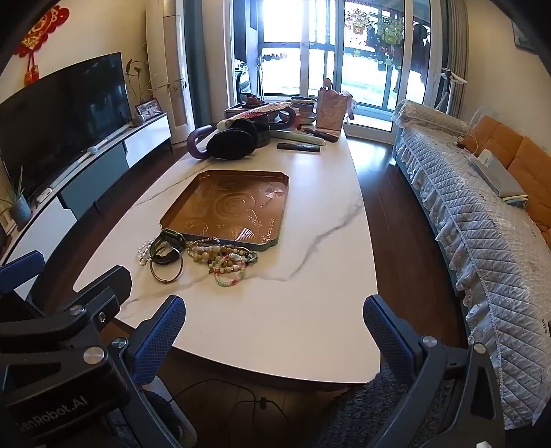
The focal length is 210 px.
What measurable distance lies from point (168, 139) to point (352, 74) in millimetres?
2518

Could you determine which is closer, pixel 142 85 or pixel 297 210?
pixel 297 210

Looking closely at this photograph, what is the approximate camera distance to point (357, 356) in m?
0.236

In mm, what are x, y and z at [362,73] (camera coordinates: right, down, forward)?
(1193, -2181, 2076)

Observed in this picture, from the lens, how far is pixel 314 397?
1.602 feet

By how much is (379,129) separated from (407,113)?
32.15 inches

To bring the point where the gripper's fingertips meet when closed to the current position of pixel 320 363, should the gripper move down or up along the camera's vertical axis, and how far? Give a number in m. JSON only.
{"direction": "down", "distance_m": 0.132}

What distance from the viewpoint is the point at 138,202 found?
0.489 metres

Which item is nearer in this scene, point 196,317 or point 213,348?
point 213,348

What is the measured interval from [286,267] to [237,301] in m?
0.097

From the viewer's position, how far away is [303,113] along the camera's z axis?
84.9 centimetres

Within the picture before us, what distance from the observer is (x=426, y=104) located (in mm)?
1506

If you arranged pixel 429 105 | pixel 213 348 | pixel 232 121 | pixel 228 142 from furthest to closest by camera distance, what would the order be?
pixel 429 105 → pixel 232 121 → pixel 228 142 → pixel 213 348

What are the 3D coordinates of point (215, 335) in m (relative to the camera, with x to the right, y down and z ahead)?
(-0.082, 0.140, 0.263)

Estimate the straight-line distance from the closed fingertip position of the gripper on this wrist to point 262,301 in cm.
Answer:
18.6

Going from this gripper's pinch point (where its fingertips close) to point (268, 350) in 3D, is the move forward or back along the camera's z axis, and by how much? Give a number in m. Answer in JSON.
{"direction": "forward", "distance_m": 0.120}

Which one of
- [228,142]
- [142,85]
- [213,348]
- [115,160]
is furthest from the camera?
[142,85]

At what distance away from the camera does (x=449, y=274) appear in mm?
689

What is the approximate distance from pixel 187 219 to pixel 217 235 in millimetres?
93

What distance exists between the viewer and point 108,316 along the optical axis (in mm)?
65

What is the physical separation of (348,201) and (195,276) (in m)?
0.371

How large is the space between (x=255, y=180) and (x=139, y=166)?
4.836ft

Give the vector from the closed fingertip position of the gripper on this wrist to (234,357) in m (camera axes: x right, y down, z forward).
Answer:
(-0.053, 0.125, 0.112)

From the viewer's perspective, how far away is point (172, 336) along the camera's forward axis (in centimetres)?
8.9

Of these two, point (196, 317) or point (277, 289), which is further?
point (277, 289)

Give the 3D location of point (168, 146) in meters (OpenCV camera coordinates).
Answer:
(-1.049, -0.871, 1.779)

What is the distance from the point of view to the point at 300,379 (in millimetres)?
220
